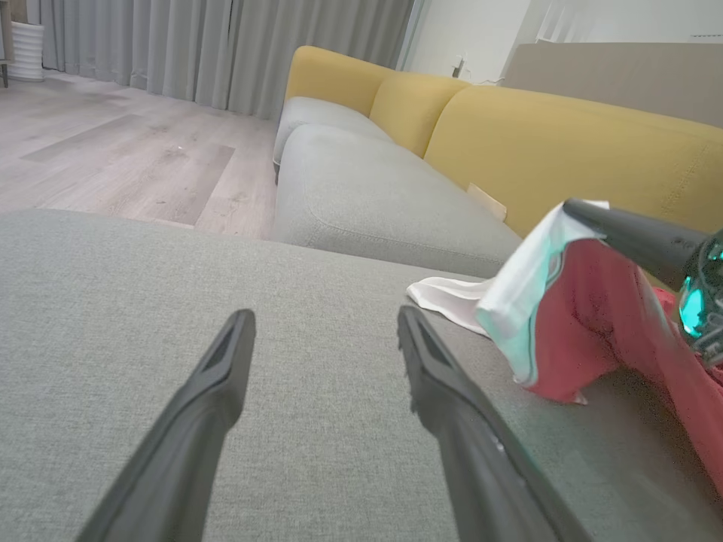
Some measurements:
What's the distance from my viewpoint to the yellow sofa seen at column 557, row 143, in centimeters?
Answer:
95.7cm
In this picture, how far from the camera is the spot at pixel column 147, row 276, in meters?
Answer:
0.307m
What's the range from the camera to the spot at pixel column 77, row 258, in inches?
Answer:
12.0in
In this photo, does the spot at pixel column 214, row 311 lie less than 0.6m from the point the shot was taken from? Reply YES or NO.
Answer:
YES
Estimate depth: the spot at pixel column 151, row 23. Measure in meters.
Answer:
2.978m
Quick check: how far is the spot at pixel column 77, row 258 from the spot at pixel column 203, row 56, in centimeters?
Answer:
362.0cm
